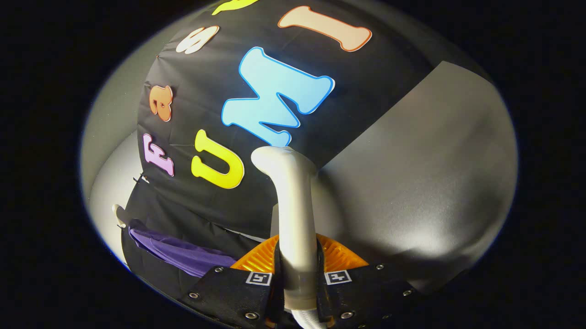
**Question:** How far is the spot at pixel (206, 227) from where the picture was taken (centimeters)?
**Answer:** 89.9 centimeters

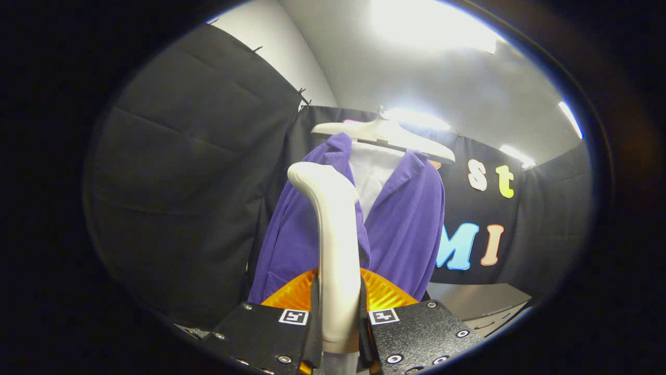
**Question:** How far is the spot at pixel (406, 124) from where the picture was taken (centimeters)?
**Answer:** 91.3 centimeters

